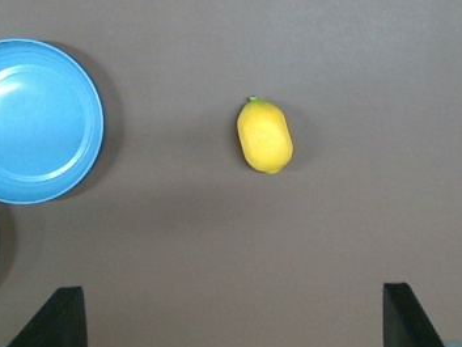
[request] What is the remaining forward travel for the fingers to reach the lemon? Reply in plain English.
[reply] 41.1 cm or so.
